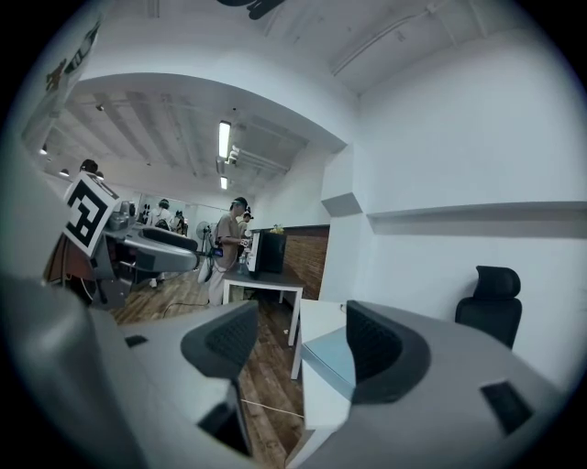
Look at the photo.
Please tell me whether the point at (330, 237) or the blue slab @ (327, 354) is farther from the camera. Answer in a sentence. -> Of the point at (330, 237) and the blue slab @ (327, 354), the one farther from the camera is the point at (330, 237).
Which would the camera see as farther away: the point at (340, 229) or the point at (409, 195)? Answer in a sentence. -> Of the two, the point at (340, 229) and the point at (409, 195), the farther is the point at (340, 229).
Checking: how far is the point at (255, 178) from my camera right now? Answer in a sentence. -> The point at (255, 178) sits 4.30 metres from the camera.
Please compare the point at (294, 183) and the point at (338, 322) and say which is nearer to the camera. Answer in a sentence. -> Between the point at (294, 183) and the point at (338, 322), the one more in the foreground is the point at (338, 322).
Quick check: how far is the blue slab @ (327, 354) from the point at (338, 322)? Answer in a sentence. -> The 3D distance between the blue slab @ (327, 354) and the point at (338, 322) comes to 0.35 metres.
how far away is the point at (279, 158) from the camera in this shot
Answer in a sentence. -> Seen from the camera, the point at (279, 158) lies at a depth of 3.12 metres.
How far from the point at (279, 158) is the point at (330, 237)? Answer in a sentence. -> Measured in 3D, the distance from the point at (330, 237) to the point at (279, 158) is 2.67 metres.
